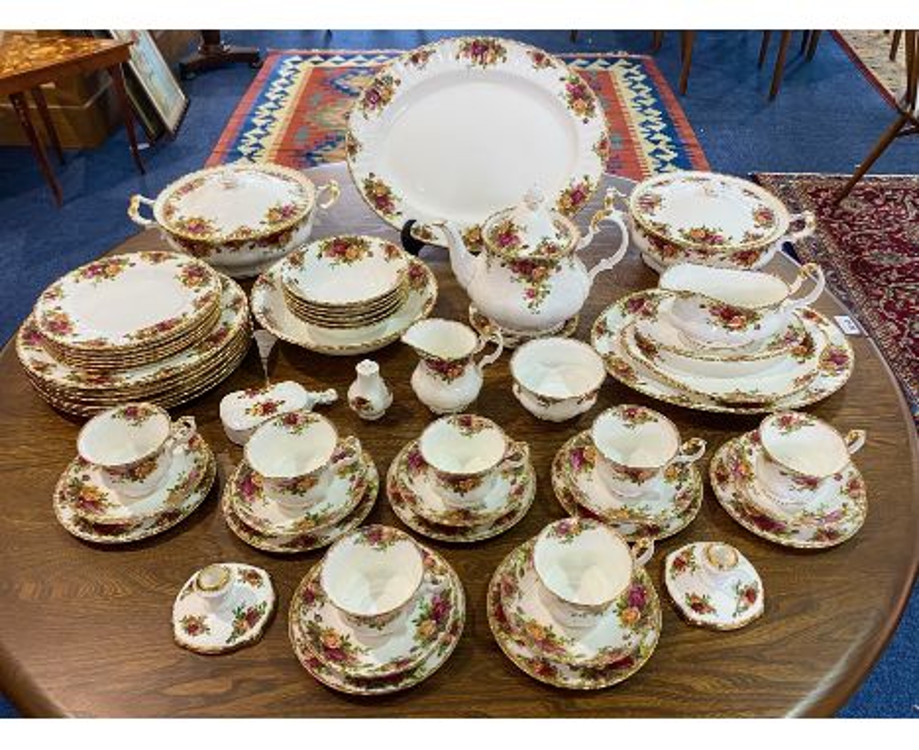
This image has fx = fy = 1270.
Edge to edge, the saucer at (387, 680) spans 0.16 m.
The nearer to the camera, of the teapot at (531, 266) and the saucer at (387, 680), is the saucer.
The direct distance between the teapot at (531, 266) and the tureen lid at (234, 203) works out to 0.44 m.
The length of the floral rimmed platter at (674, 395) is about 0.31 m.
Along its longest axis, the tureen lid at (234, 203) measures 0.22 m.
